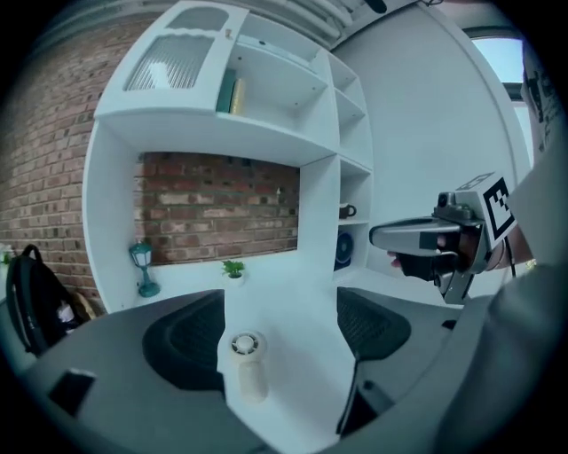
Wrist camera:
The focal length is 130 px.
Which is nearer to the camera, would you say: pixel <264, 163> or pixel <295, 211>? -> pixel <264, 163>
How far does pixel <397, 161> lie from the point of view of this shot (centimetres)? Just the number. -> 56.6
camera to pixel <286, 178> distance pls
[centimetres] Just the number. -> 72.8
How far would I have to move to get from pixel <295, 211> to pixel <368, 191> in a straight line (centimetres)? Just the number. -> 41.7
